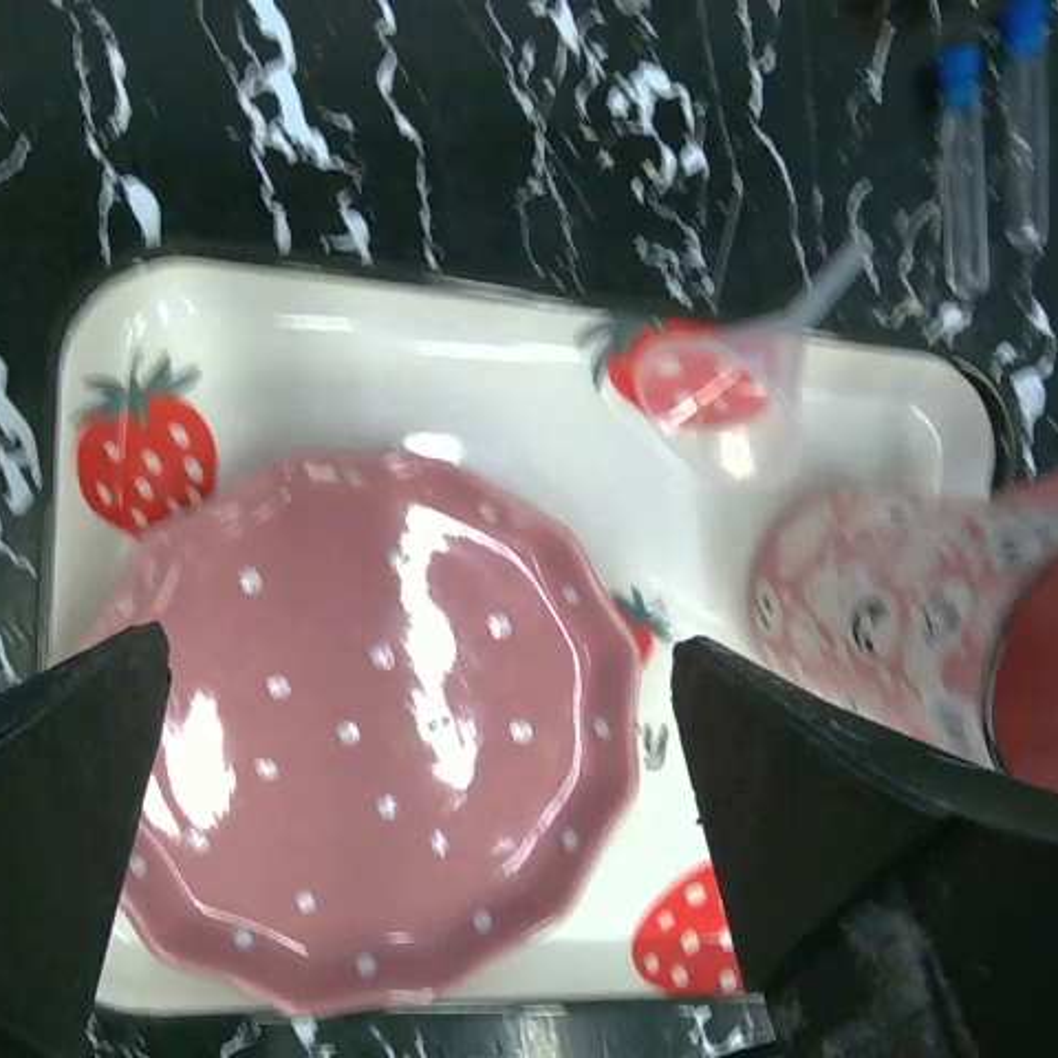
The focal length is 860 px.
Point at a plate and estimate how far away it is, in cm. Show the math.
Location: (395, 772)
Endpoints: (339, 458), (407, 1000)
Apparent size = sqrt((407 - 339)^2 + (1000 - 458)^2) = 546 px
True size ≈ 19.3 cm
Depth = focal length * true size / apparent size = 860 * 19.3 / 546 = 30.4 cm
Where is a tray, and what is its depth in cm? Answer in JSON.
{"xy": [463, 373], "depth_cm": 30.1}
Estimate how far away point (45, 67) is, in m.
0.270
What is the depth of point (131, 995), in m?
0.295
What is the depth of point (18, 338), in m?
0.278
